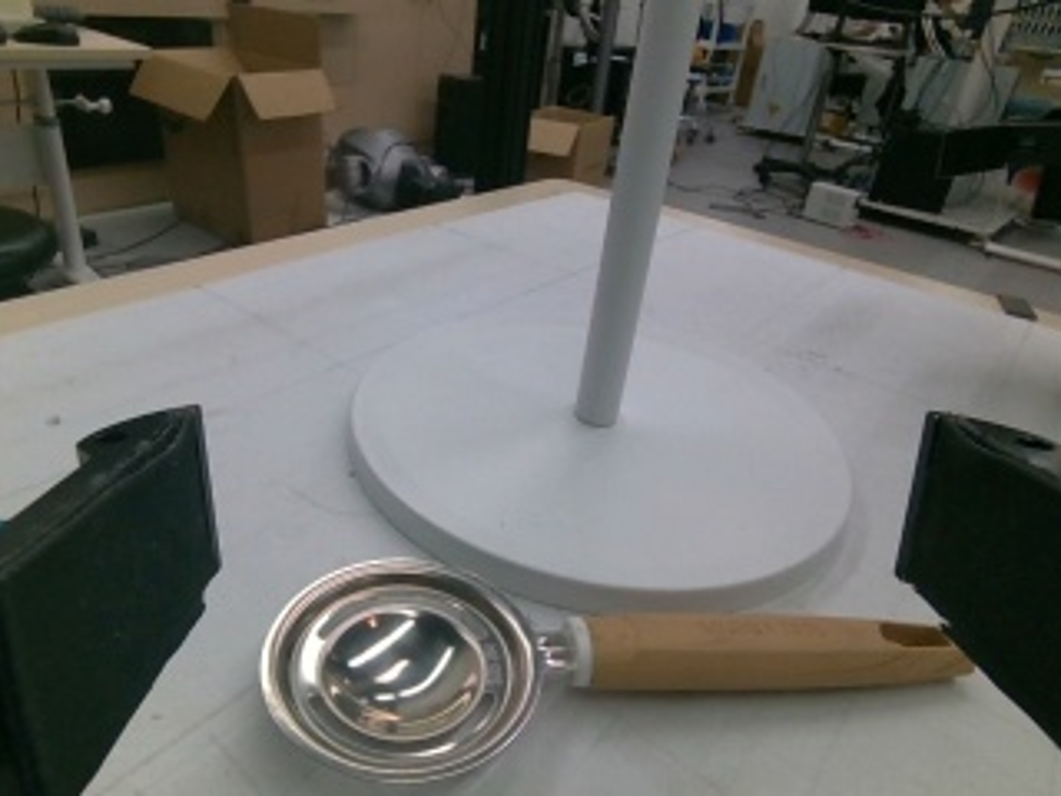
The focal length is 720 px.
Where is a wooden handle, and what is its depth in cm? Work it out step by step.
Pixel: (658, 651)
Opposite edges: (779, 618), (779, 688)
Size in pixels = 688 - 618 = 70 px
Physical size: about 1.9 cm
Distance from the camera = focal length * physical size / size in pixels = 720 * 1.9 / 70 = 19.5 cm
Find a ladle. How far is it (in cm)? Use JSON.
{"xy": [402, 658], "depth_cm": 19.5}
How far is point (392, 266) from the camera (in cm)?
47.7
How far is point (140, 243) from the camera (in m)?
2.20
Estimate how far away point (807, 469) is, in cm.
28.9
